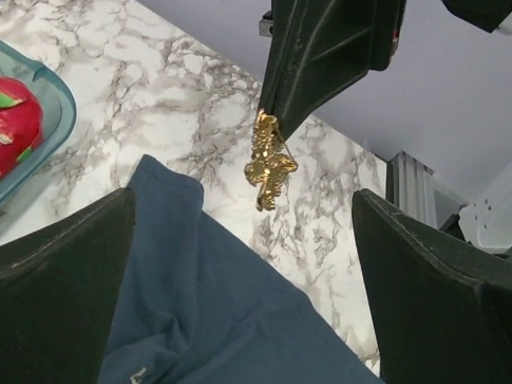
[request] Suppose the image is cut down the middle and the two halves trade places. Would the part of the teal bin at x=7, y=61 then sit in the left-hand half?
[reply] No
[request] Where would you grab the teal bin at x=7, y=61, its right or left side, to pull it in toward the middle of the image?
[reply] Right
